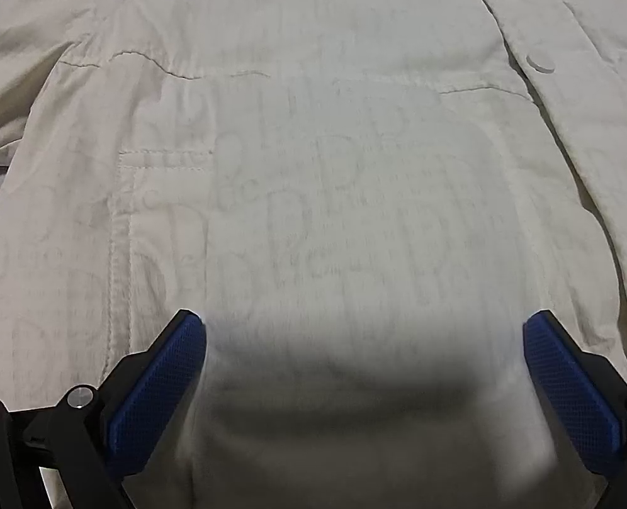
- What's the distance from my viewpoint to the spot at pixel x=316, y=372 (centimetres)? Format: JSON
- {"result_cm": 9.9}
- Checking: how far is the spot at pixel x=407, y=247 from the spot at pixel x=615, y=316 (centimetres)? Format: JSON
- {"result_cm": 7.6}
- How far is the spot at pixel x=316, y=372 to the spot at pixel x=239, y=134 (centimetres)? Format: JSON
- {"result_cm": 8.2}
